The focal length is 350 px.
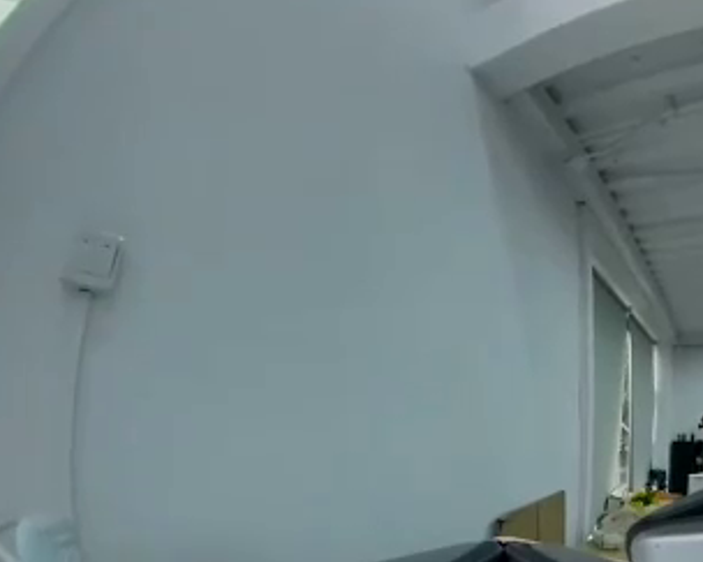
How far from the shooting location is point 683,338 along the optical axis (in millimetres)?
3269

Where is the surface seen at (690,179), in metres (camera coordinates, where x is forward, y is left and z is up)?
(1.507, -1.926, 0.796)

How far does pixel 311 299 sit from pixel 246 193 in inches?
9.57

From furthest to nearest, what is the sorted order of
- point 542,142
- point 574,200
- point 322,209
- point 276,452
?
point 574,200 → point 542,142 → point 322,209 → point 276,452

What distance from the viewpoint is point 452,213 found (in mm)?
1085

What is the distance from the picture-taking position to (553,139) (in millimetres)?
1523

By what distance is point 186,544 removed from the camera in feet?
1.642

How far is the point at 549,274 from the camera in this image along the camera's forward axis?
142.0 centimetres

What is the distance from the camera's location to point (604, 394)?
2.084m

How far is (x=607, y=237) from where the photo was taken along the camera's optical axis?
2.020 meters

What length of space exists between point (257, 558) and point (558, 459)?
129.1 centimetres

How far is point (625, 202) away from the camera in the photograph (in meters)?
1.929

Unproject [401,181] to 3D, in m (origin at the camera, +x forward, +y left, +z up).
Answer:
(0.980, -0.124, 0.272)

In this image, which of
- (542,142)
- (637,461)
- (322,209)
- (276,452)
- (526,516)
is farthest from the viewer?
(637,461)

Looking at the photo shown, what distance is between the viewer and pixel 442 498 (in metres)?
0.802

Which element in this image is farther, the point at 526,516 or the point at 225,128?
the point at 526,516

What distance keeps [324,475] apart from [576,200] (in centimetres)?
200.4

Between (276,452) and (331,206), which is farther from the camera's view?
(331,206)

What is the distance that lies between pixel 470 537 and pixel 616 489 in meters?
2.657

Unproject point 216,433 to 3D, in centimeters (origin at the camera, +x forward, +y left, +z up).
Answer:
(59.3, 24.8, -24.6)

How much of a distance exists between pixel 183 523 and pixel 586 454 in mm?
1713

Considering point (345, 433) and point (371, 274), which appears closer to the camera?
point (345, 433)

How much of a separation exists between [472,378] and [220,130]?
34.83 inches
